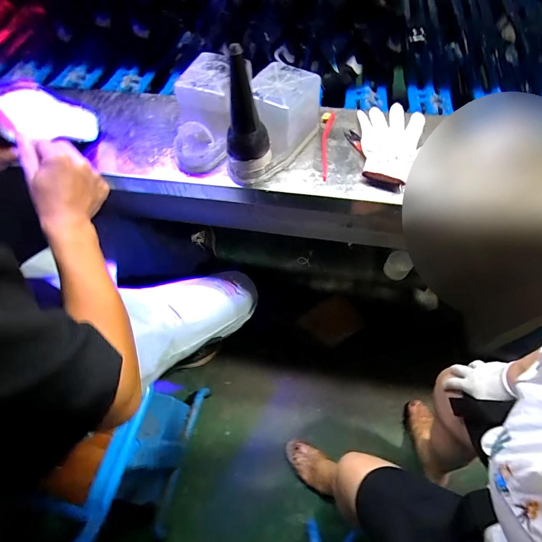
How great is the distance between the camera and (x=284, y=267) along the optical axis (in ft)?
4.476

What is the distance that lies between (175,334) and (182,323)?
2.5cm

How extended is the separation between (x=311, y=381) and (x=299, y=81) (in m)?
0.940

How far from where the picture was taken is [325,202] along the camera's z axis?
21.51 inches

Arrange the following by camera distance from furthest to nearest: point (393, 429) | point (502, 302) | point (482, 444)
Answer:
point (502, 302) > point (393, 429) > point (482, 444)

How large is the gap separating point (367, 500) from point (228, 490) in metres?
0.604

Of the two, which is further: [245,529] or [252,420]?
[252,420]

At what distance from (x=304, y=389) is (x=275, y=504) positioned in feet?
1.116

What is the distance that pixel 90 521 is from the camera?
0.533 m

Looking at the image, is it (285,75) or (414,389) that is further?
(414,389)

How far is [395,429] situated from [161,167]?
3.326 feet

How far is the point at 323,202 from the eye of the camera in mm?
545

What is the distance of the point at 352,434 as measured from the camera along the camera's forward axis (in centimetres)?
102.7

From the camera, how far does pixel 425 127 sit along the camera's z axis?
0.587 m

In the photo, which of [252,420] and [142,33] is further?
[252,420]

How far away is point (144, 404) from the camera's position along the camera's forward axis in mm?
648

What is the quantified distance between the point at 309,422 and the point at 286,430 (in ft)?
0.266

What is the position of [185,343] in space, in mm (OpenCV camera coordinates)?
(-176, 151, 665)

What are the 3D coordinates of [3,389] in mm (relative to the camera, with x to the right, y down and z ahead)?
(-203, 90, 244)

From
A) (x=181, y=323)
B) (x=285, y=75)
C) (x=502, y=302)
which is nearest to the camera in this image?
(x=285, y=75)

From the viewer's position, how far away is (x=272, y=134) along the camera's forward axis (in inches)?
19.99

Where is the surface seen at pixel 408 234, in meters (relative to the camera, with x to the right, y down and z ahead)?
(0.361, -0.097, 0.846)

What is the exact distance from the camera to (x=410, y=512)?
1.414 feet
